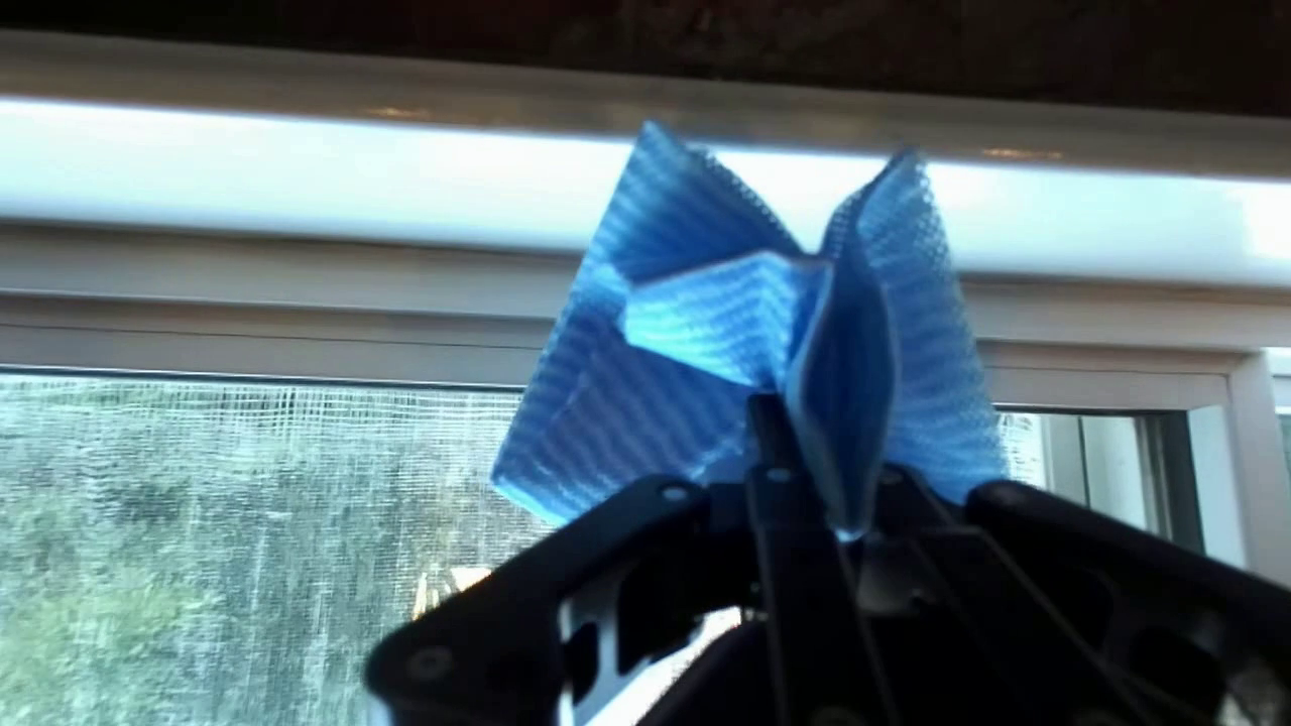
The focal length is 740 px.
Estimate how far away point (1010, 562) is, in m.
0.096
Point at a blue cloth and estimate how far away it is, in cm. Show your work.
Position in the image: (714, 316)
Endpoints: (558, 321), (971, 338)
Apparent span = sqrt((971 - 558)**2 + (338 - 321)**2) = 413 px
Real span ~ 8.7 cm
Depth = focal length * real span / apparent span = 740 * 8.7 / 413 = 15.6 cm
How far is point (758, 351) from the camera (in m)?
0.155
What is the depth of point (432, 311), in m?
0.275
